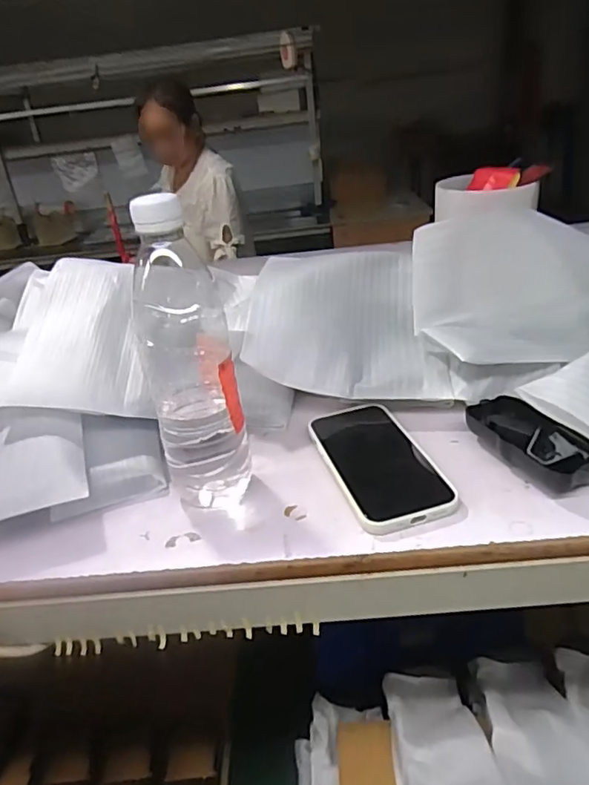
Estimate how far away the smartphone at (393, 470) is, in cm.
46.0
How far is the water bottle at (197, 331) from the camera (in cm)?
41.3
